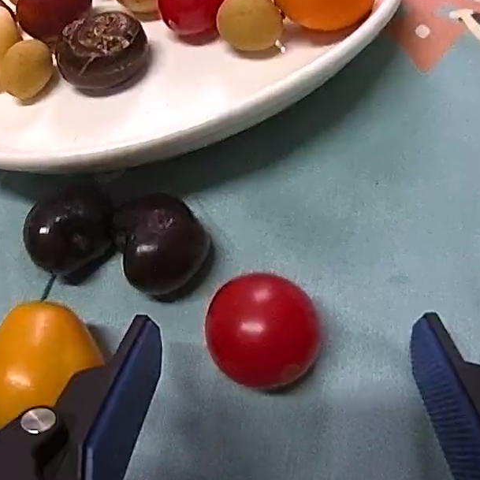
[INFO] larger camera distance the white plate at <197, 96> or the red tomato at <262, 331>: white plate
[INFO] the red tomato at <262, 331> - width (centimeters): 2.9
